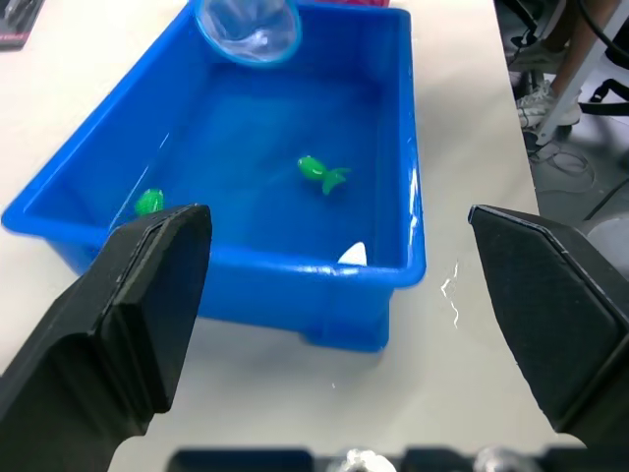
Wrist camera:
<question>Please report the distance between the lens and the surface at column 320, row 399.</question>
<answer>20.2 centimetres.</answer>
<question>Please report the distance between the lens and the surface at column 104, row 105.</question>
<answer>23.2 centimetres.</answer>
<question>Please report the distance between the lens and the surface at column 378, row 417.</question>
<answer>19.9 centimetres.</answer>
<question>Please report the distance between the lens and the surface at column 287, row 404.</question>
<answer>19.9 centimetres.</answer>
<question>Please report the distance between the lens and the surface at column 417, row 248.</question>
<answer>17.9 centimetres.</answer>
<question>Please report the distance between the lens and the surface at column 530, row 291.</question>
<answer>7.4 centimetres.</answer>
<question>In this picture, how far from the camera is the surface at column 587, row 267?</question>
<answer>6.4 centimetres.</answer>
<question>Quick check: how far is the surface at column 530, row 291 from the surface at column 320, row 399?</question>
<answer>15.3 centimetres.</answer>
